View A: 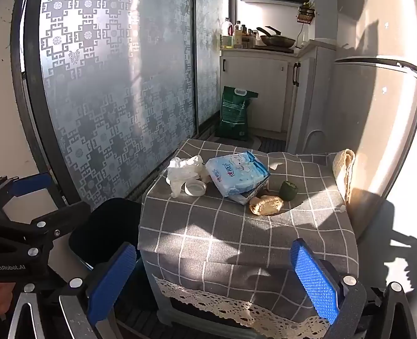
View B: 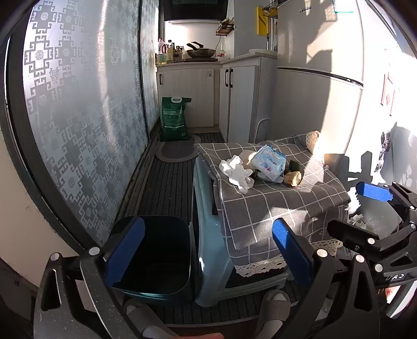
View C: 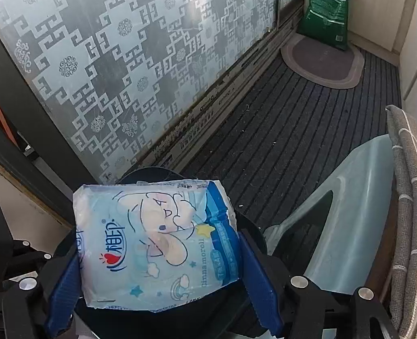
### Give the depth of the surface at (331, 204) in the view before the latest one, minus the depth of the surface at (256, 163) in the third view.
-45.9 centimeters

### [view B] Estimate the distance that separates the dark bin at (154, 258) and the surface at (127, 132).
61.6 centimeters

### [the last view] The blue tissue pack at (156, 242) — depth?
9.6 centimeters

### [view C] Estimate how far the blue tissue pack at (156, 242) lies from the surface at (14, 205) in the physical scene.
26.5 centimeters

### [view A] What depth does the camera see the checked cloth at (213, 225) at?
21.1 centimeters

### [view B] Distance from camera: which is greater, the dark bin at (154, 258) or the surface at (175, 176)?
The surface at (175, 176)

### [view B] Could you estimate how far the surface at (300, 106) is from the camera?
40.1 centimeters

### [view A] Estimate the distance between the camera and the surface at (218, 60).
148.2 centimeters

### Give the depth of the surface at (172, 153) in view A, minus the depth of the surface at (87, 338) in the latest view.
67.0 centimeters

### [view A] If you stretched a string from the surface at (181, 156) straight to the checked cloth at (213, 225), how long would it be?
15.1 centimeters

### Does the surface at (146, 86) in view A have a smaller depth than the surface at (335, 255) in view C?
No

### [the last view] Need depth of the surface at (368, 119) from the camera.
76.0 centimeters

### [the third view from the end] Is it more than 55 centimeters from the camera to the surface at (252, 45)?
Yes

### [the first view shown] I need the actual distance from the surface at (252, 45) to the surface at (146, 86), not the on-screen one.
115.6 centimeters

